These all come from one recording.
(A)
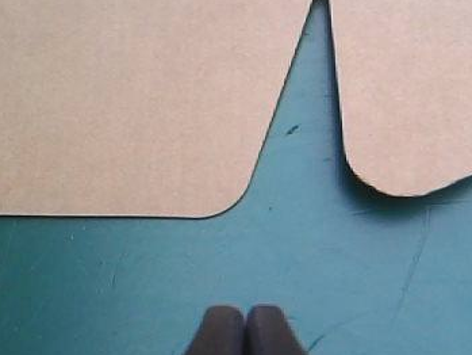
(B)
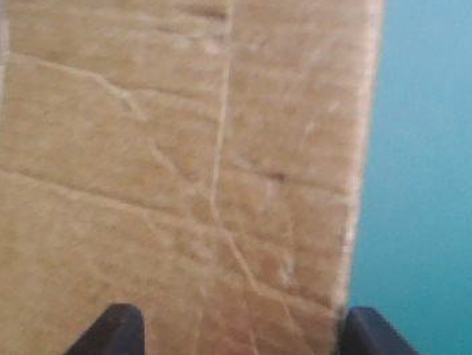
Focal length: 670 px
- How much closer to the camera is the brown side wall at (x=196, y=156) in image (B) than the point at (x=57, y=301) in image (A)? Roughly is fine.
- 3 inches
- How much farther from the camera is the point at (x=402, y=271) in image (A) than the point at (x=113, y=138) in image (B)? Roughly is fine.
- 3 inches
